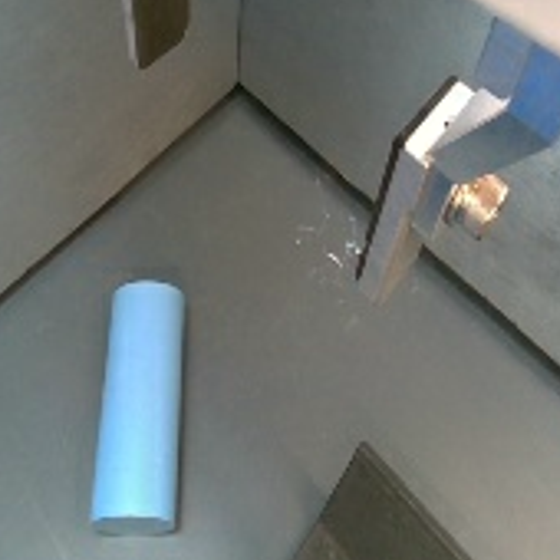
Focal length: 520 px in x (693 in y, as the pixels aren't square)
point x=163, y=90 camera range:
36.0 centimeters
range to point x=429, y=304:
34.0 centimeters
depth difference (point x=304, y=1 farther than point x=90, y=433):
8.9 centimeters
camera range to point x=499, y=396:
31.7 centimeters
